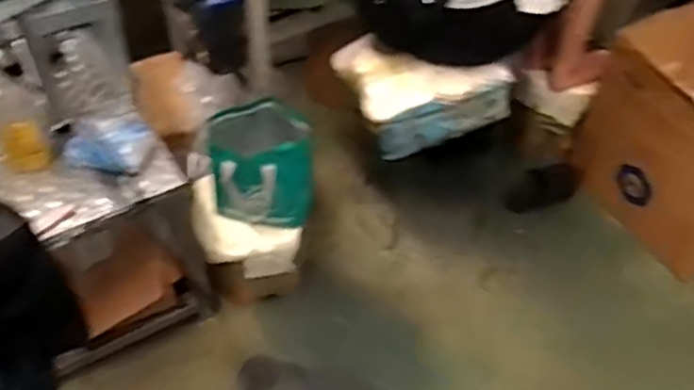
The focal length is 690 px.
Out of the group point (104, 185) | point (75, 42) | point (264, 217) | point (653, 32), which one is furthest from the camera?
point (653, 32)

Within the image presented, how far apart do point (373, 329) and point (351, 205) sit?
0.473 metres

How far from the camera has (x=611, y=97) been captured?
2067mm

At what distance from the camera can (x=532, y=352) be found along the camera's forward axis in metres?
1.868

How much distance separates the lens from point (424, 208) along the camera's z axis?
2.149 meters

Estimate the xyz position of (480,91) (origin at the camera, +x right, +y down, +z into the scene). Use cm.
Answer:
(30.6, -23.7, 159.1)

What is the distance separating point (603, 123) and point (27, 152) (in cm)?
160.9

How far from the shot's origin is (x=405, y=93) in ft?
5.272

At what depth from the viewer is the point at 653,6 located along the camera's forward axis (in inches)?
89.81

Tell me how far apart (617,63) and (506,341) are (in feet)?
2.869

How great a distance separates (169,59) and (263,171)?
71.2cm

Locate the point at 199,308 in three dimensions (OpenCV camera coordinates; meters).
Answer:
(-0.388, 0.299, 1.824)

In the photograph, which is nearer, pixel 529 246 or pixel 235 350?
pixel 235 350

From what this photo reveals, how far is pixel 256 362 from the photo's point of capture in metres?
1.772

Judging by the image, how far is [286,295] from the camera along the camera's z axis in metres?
1.850

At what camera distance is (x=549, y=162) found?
7.632 feet

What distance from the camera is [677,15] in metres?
2.165

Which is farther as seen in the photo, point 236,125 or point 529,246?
point 529,246

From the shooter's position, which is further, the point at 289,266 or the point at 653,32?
the point at 653,32

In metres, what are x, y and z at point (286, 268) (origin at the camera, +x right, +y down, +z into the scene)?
(-0.157, 0.189, 1.791)

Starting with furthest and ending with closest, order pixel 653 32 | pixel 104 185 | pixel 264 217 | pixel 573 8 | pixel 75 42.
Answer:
pixel 653 32 > pixel 573 8 > pixel 75 42 > pixel 264 217 > pixel 104 185

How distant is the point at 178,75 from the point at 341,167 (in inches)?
22.69

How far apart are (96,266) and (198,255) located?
242mm
